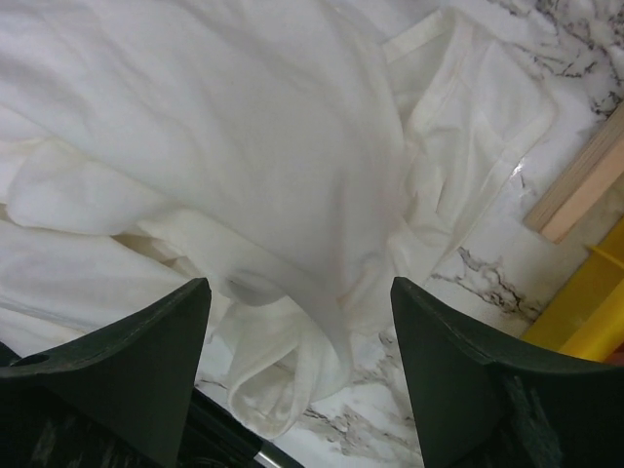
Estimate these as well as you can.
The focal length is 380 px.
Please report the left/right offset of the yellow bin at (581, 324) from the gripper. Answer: Around 13.3 centimeters to the right.
